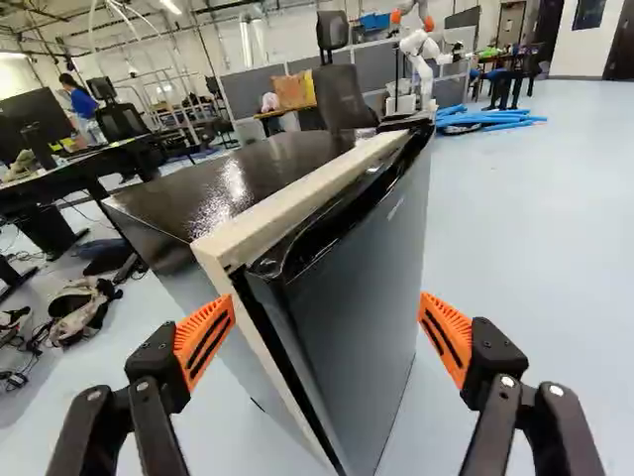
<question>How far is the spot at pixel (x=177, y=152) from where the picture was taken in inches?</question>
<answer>183.5</answer>
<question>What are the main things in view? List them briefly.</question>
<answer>Mini fridge, gripper fingers, office chairs, desks, monitor, blue tubes, robot arm</answer>
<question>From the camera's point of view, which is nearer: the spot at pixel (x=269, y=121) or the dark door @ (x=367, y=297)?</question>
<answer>dark door @ (x=367, y=297)</answer>
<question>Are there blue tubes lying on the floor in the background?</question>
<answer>Yes, there is a pile of long blue tubes on the floor.</answer>
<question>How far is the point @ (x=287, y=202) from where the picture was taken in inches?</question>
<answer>10.0</answer>
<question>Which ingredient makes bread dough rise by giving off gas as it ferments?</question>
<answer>Yeast</answer>
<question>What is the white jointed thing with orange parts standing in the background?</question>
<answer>It looks like a robot arm.</answer>
